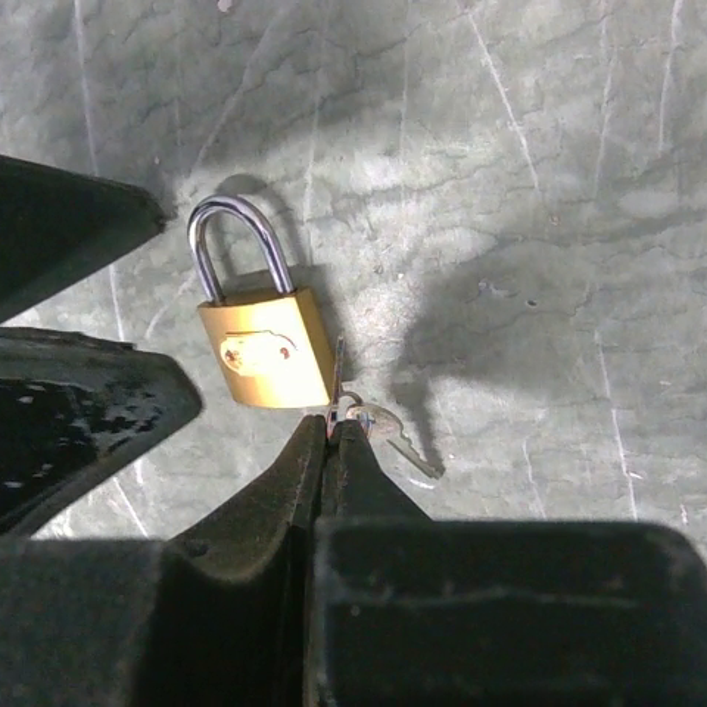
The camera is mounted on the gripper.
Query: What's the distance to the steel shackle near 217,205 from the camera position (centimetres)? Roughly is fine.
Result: About 17 cm.
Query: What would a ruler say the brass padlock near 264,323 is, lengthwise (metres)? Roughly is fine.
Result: About 0.06 m.
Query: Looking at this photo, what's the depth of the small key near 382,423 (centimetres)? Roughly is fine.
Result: About 17 cm.
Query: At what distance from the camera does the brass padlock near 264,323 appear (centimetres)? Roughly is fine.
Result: About 17 cm.
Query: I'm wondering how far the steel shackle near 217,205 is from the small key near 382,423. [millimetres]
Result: About 72 mm.
